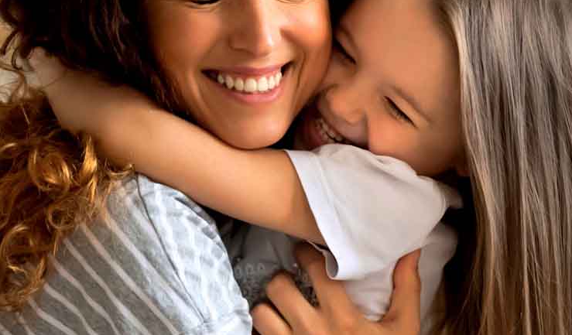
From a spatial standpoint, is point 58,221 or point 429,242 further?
point 429,242

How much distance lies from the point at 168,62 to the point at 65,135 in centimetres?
12

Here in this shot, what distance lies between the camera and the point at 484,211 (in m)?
1.31

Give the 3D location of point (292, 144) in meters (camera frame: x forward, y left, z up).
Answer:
(1.48, -0.01, 0.03)

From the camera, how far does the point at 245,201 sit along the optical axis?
4.12 feet

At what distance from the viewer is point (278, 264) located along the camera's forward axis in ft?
4.56

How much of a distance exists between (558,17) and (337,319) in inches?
14.5

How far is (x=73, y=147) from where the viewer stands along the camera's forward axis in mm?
1263

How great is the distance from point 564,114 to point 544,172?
6cm

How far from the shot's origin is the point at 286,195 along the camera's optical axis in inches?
50.3

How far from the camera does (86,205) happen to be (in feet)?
3.84

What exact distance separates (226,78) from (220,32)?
5 centimetres

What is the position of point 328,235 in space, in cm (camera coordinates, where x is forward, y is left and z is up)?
(128, -4, -6)

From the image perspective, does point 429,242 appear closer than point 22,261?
No

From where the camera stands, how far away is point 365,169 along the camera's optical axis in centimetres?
131

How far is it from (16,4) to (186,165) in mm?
236

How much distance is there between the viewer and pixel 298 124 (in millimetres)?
1455

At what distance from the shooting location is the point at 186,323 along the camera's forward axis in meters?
1.14

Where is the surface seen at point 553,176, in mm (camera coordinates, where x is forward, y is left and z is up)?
(1343, -262, -9)

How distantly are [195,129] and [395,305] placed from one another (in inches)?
10.9
